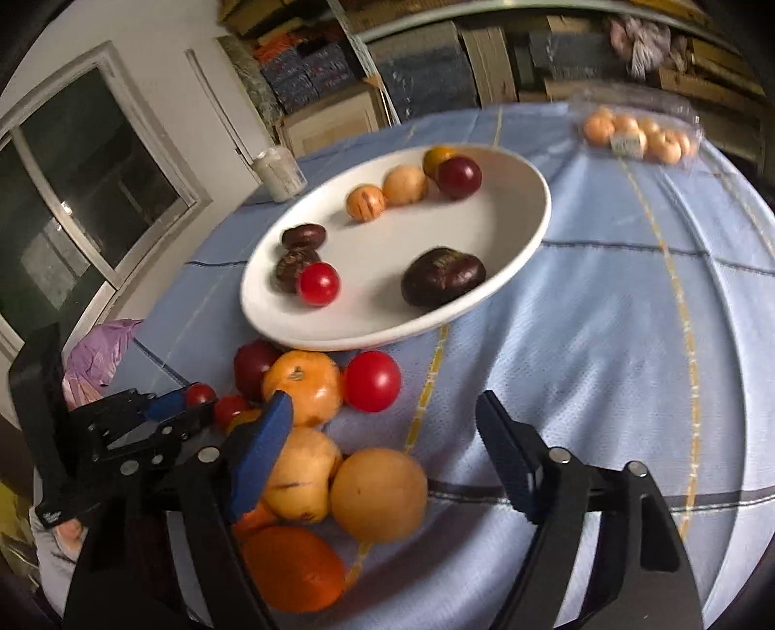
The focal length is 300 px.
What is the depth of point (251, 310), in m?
0.199
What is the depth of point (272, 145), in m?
1.357
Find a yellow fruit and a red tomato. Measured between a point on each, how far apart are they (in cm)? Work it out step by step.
Yellow fruit: pixel (378, 495), depth ≈ 10.1 cm
Red tomato: pixel (372, 381), depth ≈ 14.1 cm
Difference across the image ≈ 3.8 cm
Depth difference = 14.1 - 10.1 = 4.0 cm
Distance = √(difference across the image² + depth difference²) = √(3.8² + 4.0²) = 5.5 cm
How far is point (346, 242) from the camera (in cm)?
26.2
